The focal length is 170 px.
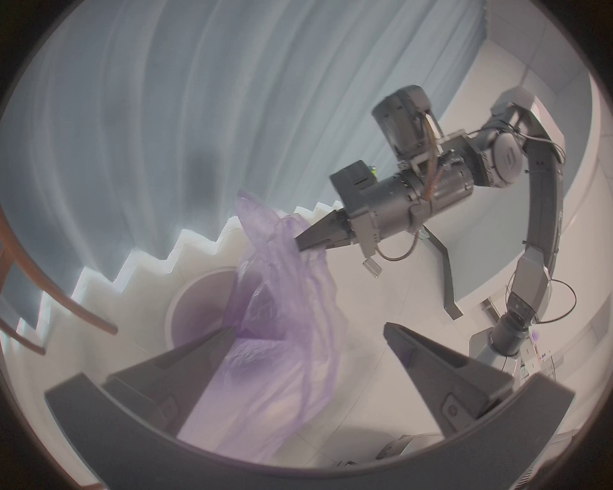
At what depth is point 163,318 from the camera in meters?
0.364

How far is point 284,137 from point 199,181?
29.2 centimetres

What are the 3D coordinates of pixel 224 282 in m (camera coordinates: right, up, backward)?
(-0.172, -0.076, -0.321)

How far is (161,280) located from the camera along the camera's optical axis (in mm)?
428

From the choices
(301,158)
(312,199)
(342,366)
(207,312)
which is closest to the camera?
(207,312)

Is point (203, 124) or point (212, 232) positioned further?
point (212, 232)

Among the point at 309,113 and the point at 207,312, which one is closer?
the point at 207,312

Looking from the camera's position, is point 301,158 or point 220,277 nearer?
point 220,277

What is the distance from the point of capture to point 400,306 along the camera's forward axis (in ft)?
2.626

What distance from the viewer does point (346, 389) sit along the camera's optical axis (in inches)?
16.77

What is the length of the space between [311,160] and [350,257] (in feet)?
1.797

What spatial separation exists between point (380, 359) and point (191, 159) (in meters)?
0.933

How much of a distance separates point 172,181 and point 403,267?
4.393ft

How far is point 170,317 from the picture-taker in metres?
0.201

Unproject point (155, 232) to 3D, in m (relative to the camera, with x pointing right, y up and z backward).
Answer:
(-0.421, 0.040, -0.359)

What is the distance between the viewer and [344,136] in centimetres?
67.8

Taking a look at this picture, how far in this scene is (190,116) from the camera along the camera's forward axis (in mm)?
283

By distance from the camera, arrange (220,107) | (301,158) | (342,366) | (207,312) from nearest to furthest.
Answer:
(220,107) < (207,312) < (342,366) < (301,158)

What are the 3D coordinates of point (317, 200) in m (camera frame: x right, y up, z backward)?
(0.064, 0.275, -0.961)

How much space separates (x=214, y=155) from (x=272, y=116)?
0.223 m

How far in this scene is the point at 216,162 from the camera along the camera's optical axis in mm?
366

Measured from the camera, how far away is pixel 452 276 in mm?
1184

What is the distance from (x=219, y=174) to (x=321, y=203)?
2.630 feet
